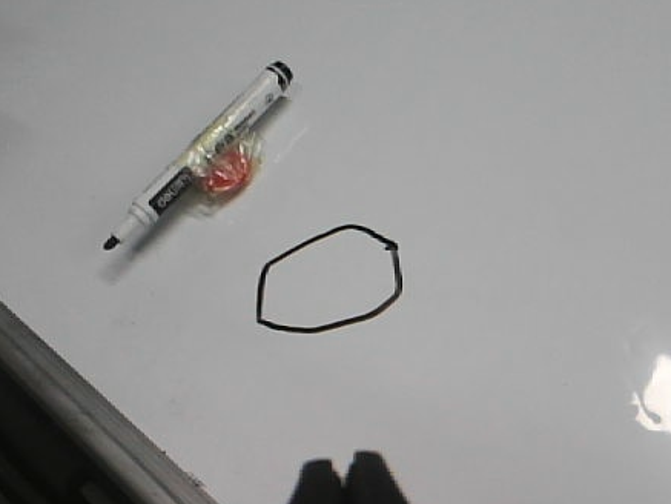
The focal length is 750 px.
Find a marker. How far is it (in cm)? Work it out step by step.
Location: (254, 102)
Opposite edges: (105, 248), (288, 68)
Span in pixels = sqrt((288 - 105)^2 + (248 - 68)^2) = 257 px
True span ≈ 13.9 cm
Depth = focal length * true span / span in pixels = 750 * 13.9 / 257 = 40.6 cm
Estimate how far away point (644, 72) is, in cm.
36.9
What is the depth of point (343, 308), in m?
0.355
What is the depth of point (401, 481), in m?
0.308
